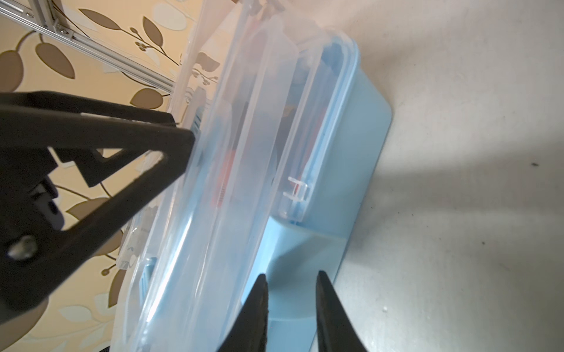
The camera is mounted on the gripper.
[INFO] point [307, 112] distance from viewpoint (inches): 3.9
[INFO] distance from camera to point [87, 146] (inches): 3.1
[INFO] point [470, 282] depth from viewpoint (inches): 4.0
[INFO] estimated depth of point [397, 297] (inches): 4.9
[INFO] depth of point [377, 264] (inches): 5.5
